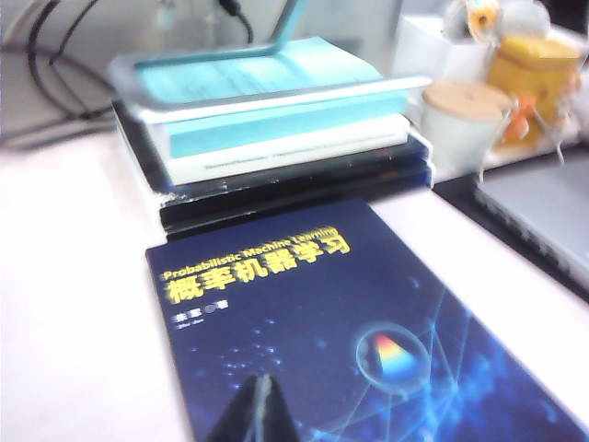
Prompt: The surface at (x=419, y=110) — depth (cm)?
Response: 49.9

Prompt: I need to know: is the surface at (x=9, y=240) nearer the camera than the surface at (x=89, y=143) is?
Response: yes

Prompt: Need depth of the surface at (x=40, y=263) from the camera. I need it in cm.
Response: 33.9

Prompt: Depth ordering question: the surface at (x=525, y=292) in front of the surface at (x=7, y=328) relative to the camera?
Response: no

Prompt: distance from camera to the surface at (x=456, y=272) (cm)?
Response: 36.8

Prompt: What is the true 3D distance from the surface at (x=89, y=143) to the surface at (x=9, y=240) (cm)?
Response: 17.2

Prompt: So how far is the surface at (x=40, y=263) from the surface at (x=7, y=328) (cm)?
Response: 6.3

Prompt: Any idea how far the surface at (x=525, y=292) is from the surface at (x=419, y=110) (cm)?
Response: 24.6

